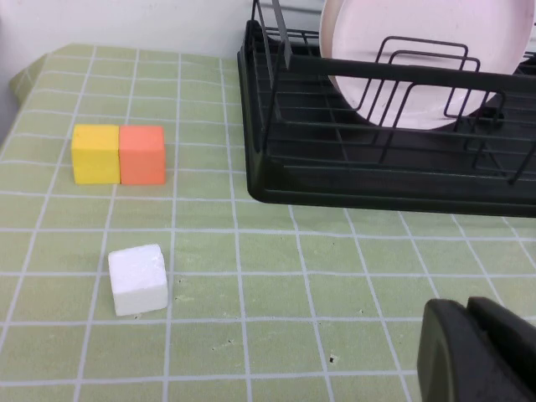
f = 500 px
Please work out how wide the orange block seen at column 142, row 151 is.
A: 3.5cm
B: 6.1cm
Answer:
A: 3.5cm
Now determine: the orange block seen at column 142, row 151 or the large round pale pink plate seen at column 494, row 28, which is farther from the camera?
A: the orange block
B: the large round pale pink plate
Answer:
B: the large round pale pink plate
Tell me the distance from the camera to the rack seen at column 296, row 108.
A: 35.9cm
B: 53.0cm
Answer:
B: 53.0cm
